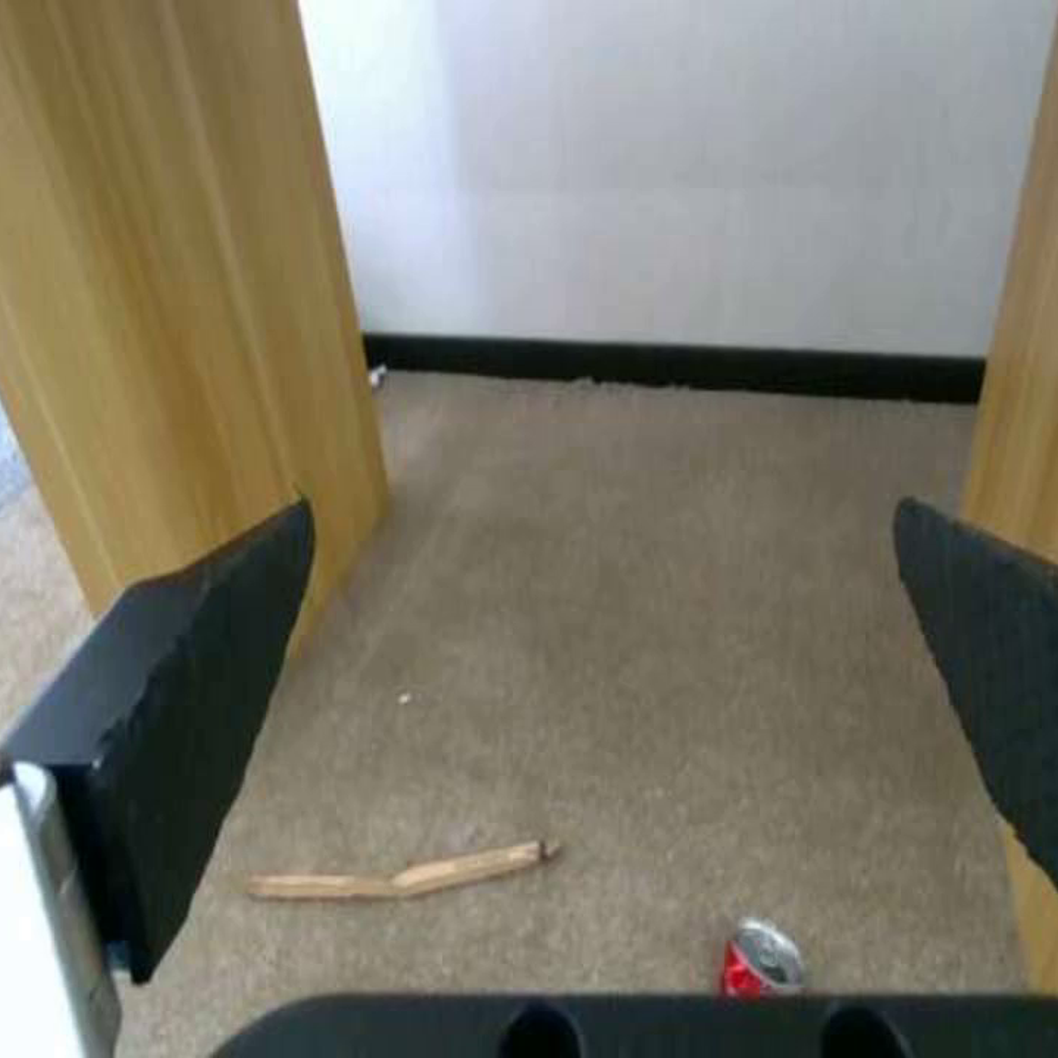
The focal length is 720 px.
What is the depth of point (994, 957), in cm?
48.1
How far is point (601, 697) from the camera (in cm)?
67.2
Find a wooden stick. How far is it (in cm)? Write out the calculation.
Pixel: (403, 879)
Edge pixels: (257, 896), (550, 858)
Span in the image = sqrt((550 - 257)^2 + (896 - 858)^2) = 295 px
Physical span: about 23.8 cm
Depth = focal length * physical span / span in the image = 720 * 23.8 / 295 = 58.1 cm
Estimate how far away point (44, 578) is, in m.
0.899
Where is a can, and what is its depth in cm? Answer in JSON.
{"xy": [766, 958], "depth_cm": 46.9}
